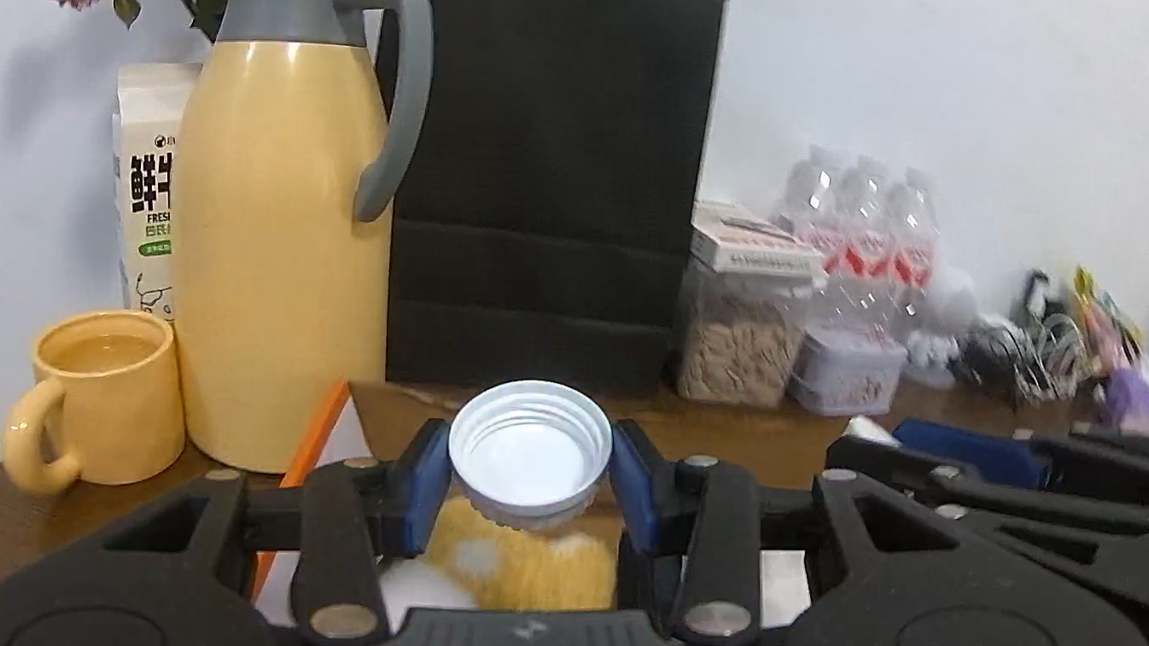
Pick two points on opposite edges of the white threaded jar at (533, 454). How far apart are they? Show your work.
Actual size ≈ 3.4 cm
Edges: (448, 442), (607, 466)
Size in the image = √((607 − 448)² + (466 − 442)²) = 161 px
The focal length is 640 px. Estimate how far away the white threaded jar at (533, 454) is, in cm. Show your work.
Depth = focal length × actual size / size in the image = 640 × 3.4 / 161 = 13.5 cm
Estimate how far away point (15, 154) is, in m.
0.52
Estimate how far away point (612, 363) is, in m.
0.51
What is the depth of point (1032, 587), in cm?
5.2
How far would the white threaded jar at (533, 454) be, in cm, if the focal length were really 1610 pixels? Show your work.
Depth = focal length × actual size / size in the image = 1610 × 3.4 / 161 = 34.0 cm
